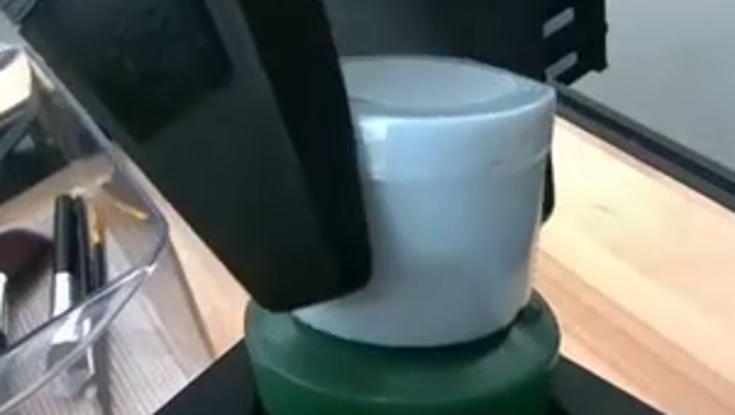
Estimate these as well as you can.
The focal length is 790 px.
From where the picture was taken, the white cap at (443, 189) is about 67 millimeters away.
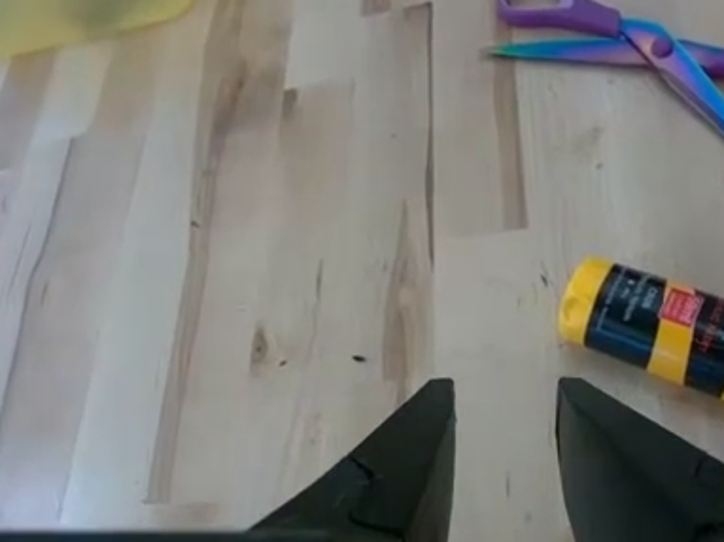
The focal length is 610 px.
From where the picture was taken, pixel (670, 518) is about 58 millimeters away.
